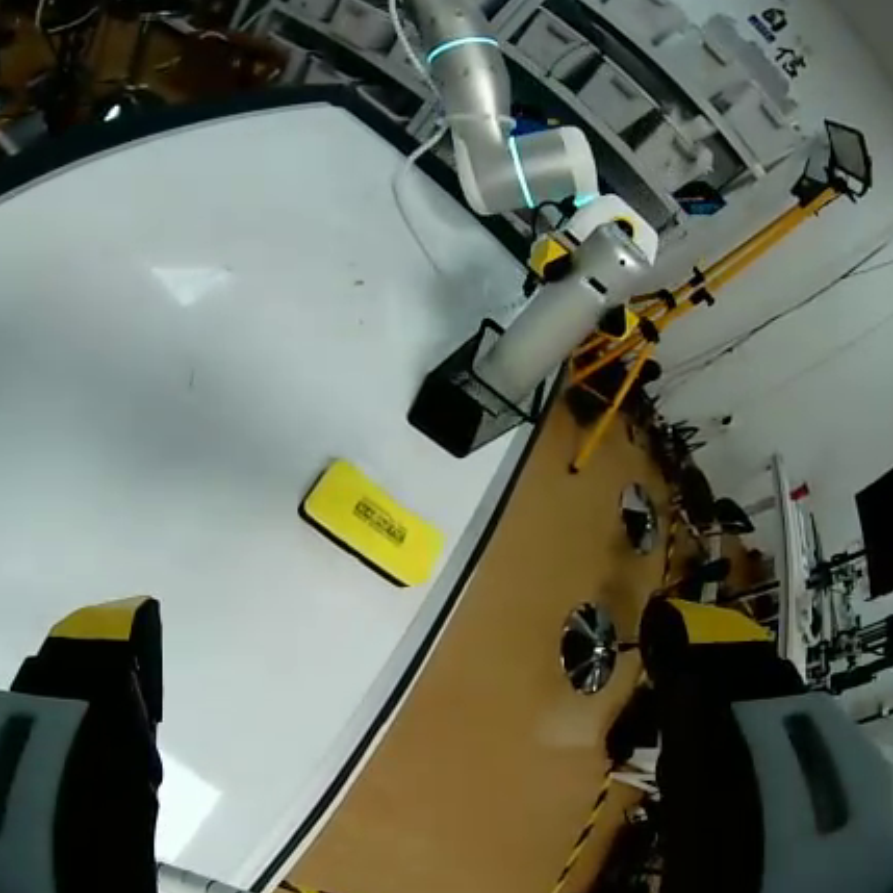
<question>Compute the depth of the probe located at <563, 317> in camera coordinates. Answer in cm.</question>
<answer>About 29.2 cm</answer>
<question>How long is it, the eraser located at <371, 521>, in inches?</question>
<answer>About 4.4 in</answer>
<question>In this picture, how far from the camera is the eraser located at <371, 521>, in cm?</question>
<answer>About 32.3 cm</answer>
